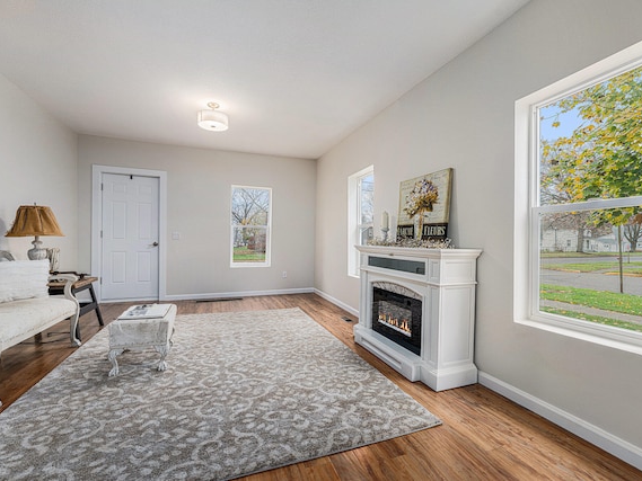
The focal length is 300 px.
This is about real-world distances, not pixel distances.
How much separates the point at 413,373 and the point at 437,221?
128 cm

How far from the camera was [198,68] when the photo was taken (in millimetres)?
2750

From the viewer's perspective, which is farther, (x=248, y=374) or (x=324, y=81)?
(x=324, y=81)

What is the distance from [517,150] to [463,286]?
102 cm

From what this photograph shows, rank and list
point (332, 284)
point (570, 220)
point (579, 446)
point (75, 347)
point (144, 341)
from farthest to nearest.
point (332, 284) → point (75, 347) → point (144, 341) → point (570, 220) → point (579, 446)

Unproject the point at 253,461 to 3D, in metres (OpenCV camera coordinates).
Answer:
(-0.32, 1.05, 1.43)

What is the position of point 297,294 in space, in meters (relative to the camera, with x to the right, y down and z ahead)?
(-0.44, 1.02, 5.66)

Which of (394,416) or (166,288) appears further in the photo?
(166,288)

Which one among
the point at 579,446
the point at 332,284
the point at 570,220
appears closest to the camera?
the point at 579,446

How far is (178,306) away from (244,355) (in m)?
2.35

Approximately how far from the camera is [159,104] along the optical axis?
11.4 ft

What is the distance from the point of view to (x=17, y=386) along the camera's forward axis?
84.0 inches

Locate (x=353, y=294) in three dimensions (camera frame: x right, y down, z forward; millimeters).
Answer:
(466, 772, 4270)

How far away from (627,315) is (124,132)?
5.69m

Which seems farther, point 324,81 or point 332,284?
point 332,284

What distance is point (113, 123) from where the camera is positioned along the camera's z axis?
13.4 ft

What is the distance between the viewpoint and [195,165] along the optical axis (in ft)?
16.9

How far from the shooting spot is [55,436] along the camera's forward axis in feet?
5.24

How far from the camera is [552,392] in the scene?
1792mm

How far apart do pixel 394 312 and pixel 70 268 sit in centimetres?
461

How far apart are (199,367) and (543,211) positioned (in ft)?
9.18

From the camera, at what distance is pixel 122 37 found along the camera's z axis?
2.34 m

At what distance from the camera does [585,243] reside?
70.1 inches
